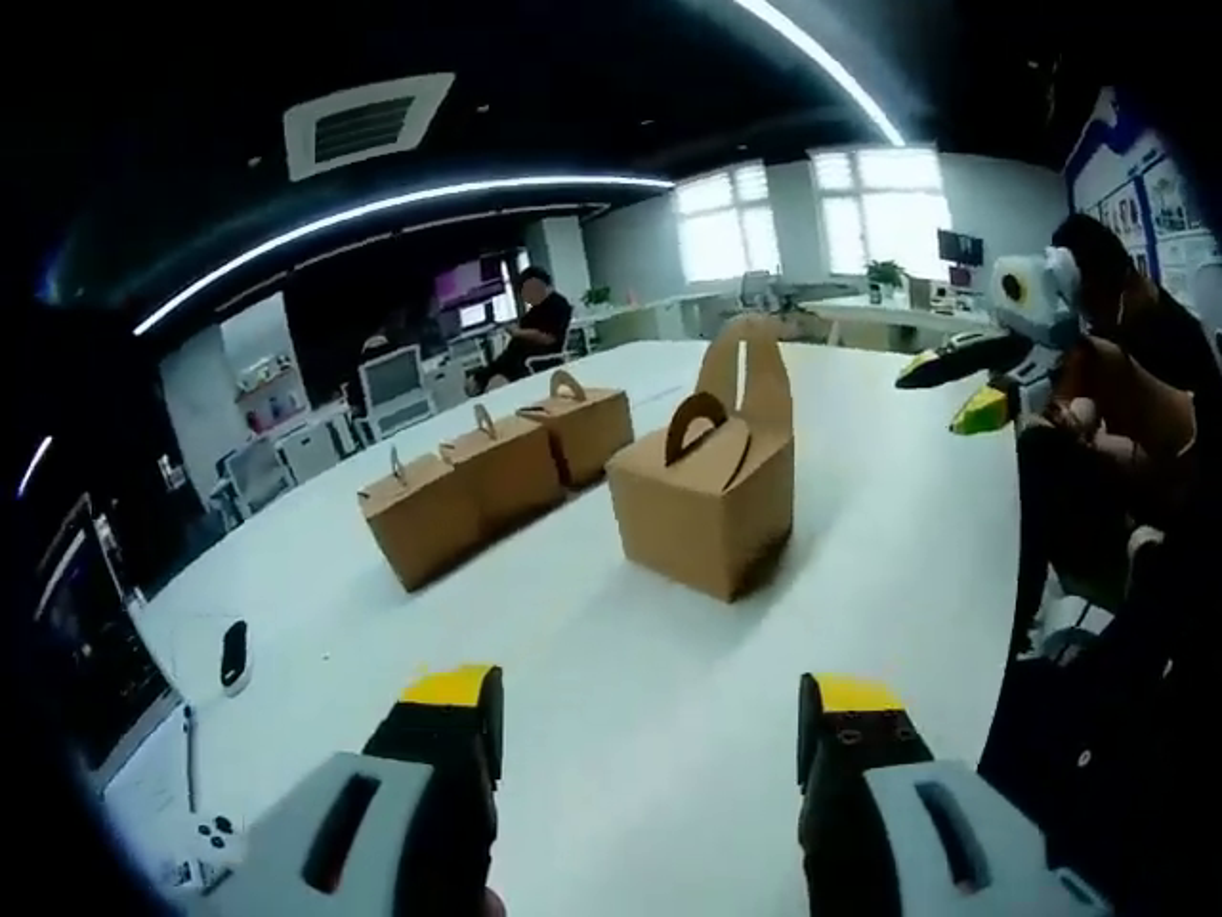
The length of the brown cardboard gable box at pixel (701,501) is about 16.1 cm.
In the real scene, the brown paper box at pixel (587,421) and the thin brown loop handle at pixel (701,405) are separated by 18.4 cm, point to point.
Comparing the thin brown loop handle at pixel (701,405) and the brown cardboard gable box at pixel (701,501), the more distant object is the thin brown loop handle.
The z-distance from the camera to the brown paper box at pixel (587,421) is 42.1 cm.
